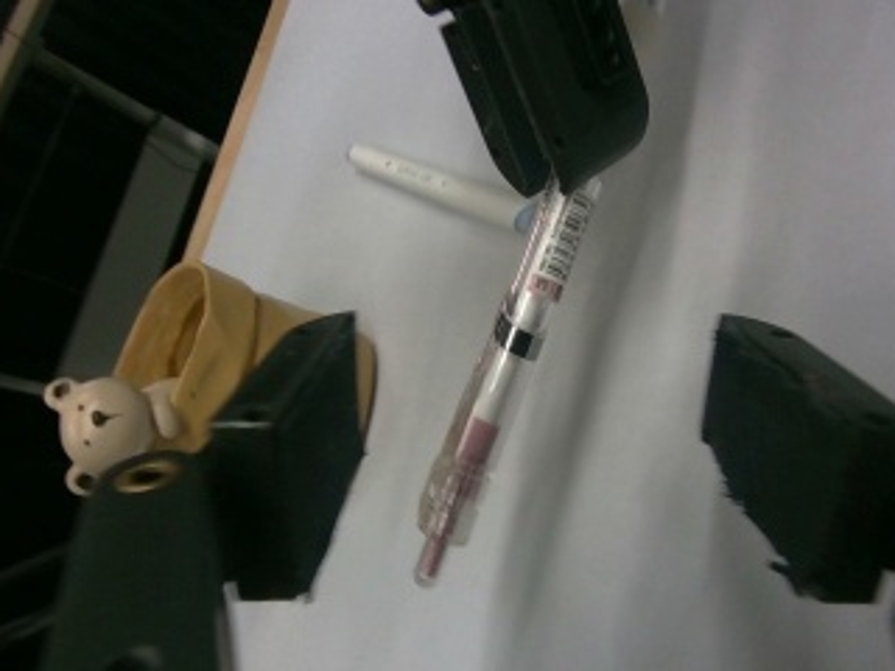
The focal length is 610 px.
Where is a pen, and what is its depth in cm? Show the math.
Position in the image: (493, 395)
Edge pixels: (475, 369), (522, 387)
Apparent span = sqrt((522 - 475)**2 + (387 - 369)**2) = 50 px
Physical span ~ 1.1 cm
Depth = focal length * physical span / apparent span = 610 * 1.1 / 50 = 13.4 cm
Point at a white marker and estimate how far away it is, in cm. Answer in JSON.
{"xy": [496, 205], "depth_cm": 22.0}
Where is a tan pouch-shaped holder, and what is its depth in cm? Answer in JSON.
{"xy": [208, 328], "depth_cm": 19.9}
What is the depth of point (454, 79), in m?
0.287
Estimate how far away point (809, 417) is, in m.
0.074
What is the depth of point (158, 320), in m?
0.242
